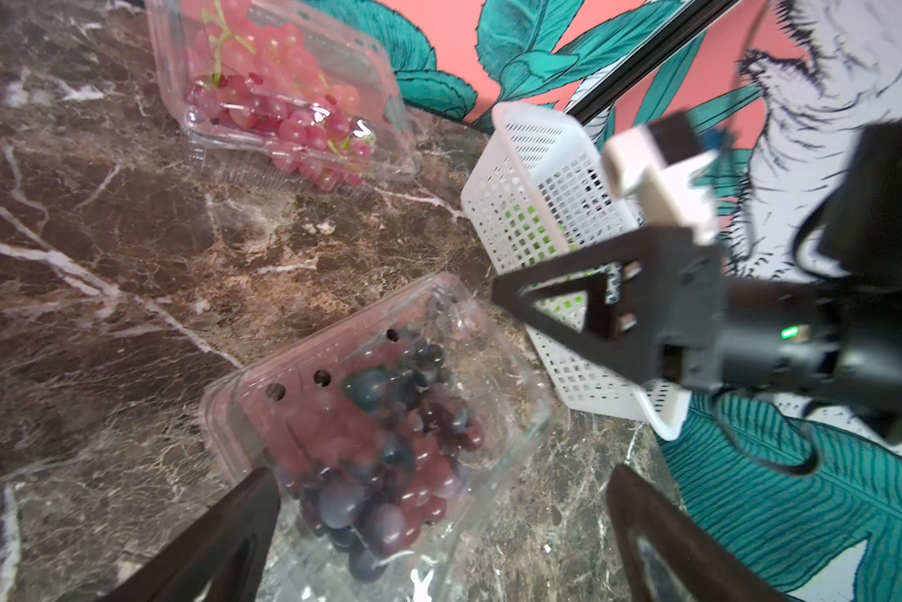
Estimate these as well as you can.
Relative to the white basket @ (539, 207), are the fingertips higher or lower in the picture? Lower.
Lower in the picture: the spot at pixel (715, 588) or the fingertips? The spot at pixel (715, 588).
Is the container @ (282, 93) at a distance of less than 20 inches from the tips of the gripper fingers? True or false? True.
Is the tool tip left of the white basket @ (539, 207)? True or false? True.
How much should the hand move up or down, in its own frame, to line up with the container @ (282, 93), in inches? Up by 3.8 inches.
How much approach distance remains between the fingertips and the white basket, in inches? 10.3 inches.
